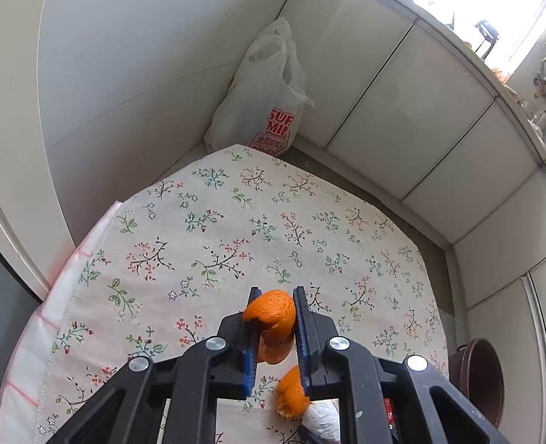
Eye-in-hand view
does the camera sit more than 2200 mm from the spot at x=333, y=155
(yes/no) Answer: No
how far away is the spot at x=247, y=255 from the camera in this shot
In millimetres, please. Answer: It's 312 mm away.
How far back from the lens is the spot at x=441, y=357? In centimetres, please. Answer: Looks like 33.4 cm.
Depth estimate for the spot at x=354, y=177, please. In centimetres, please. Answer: Depth: 100.1 cm.
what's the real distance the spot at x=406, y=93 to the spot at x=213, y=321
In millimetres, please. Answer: Around 884 mm, point to point.
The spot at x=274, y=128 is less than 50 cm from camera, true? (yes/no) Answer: No
